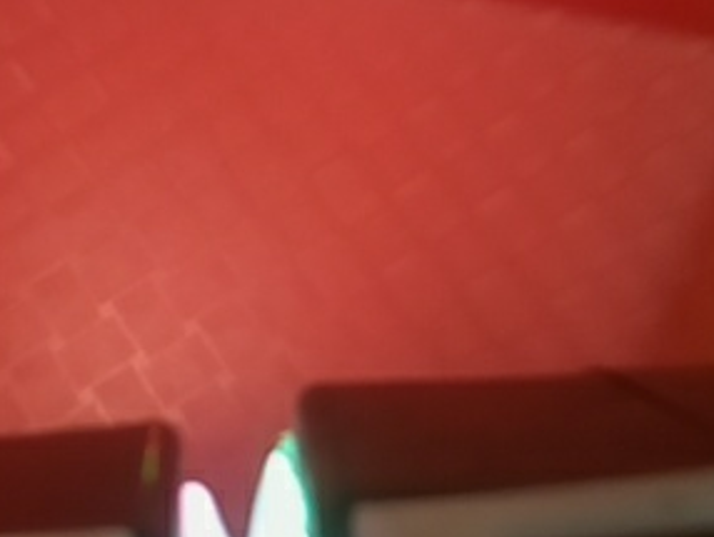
Input: Camera distance of the spot at pixel x=645, y=108?
a. 88 millimetres b. 134 millimetres c. 204 millimetres d. 57 millimetres
Output: b
Input: Give me the depth of the spot at pixel x=358, y=270.
a. 123 millimetres b. 58 millimetres
Output: a
Input: Estimate the distance from the camera to the spot at pixel x=370, y=118.
a. 62 millimetres b. 127 millimetres
Output: b
Input: how about the spot at pixel x=463, y=31, is it farther than 66 millimetres from the camera
a. Yes b. No
Output: a
Input: Estimate the camera's range to the spot at pixel x=173, y=353.
a. 117 millimetres b. 65 millimetres c. 210 millimetres
Output: a
